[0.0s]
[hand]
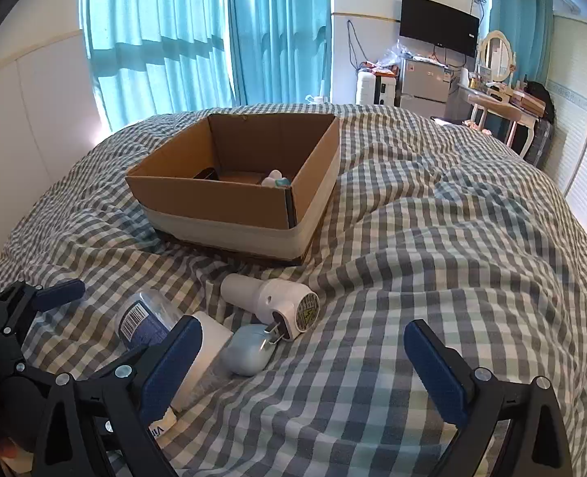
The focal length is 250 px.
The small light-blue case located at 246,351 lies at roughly 7.4 in from the camera.
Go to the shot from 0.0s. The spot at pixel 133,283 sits 8.9 in from the camera.
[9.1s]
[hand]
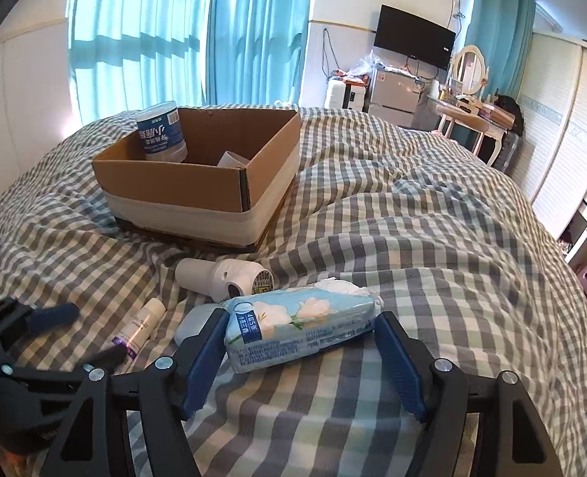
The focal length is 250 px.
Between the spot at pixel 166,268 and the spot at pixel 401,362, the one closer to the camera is the spot at pixel 401,362.
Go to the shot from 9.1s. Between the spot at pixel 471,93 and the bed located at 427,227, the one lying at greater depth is the spot at pixel 471,93.
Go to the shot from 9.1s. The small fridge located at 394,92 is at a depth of 63.6 in.
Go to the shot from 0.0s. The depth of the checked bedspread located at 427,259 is 7.1 in.
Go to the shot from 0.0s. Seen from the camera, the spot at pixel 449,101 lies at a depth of 64.7 in.
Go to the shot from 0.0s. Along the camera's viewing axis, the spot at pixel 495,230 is 8.5 in out.
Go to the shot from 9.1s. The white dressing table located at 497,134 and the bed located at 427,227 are 93.4 in apart.
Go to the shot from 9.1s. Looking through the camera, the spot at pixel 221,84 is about 79.3 in away.
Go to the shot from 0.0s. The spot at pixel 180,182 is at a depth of 8.7 in.
